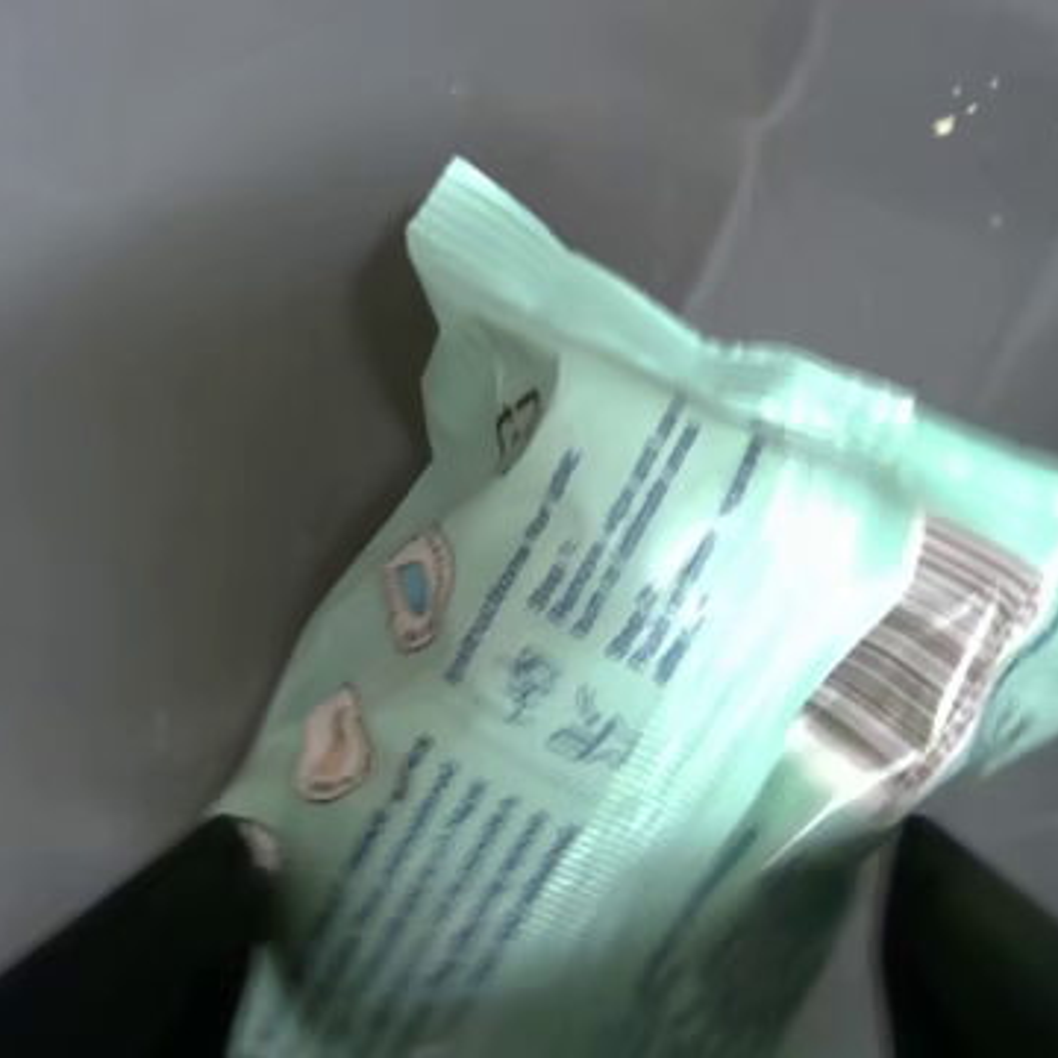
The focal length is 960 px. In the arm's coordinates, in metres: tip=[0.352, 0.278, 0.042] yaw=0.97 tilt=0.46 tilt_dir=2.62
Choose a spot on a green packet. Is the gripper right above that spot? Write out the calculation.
Green packet: pixel (730, 601)
Where the gripper would land: (544, 868)
Gap right in the picture ≈ 0.015 m
Gap up in the picture ≈ 0.029 m
Picture right, in the arm's axes = (cos(yaw), sin(yaw)) = (cos(0.97), sin(0.97)) = (0.565, 0.825)
Picture up, in the arm's axes = (-sin(yaw), cos(yaw)) = (-0.825, 0.565)
Move = gap right * picture right + gap up * picture up = 0.015 * (0.565, 0.825) + 0.029 * (-0.825, 0.565) = (-0.015, 0.029) m
Target = tip + move = (0.352, 0.278) + (-0.015, 0.029) = (0.337, 0.307) m
Length of the move = sqrt((-0.015)^2 + 0.029^2) = 0.033 m
Lined up (within 0.02 m)? 0.033 >= 0.02, so no
